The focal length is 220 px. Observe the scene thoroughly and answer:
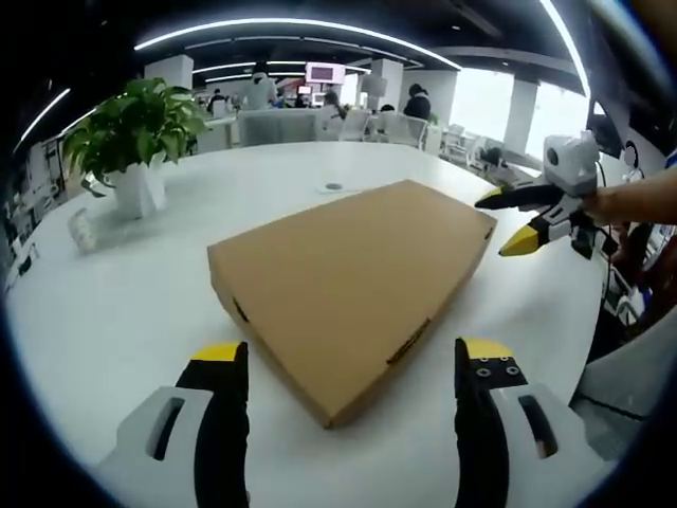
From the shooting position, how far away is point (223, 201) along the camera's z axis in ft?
1.374

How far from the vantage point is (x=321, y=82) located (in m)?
2.689

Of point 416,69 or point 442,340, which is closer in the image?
point 442,340

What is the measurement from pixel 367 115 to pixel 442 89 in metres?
3.768

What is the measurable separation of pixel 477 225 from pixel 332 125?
269.6cm

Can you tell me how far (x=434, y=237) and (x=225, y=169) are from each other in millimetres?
644

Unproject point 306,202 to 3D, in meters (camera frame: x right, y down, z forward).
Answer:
(-0.082, -0.084, 0.435)

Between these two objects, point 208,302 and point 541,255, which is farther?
point 541,255

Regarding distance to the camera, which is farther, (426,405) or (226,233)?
(226,233)

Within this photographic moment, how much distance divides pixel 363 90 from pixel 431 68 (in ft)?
11.243

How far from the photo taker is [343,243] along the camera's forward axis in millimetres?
171

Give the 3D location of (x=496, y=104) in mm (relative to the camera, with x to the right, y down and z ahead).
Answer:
(3359, -3182, 3477)

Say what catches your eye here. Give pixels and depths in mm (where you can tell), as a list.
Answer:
- flat brown cardboard shoe box (349, 280): 141 mm
- potted green plant (138, 138)
- round white table (116, 318)

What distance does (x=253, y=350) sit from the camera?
18.0cm

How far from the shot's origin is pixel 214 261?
0.145 metres

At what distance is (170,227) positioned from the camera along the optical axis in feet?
1.069

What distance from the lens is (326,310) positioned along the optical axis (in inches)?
4.78

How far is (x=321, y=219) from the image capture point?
0.196 meters
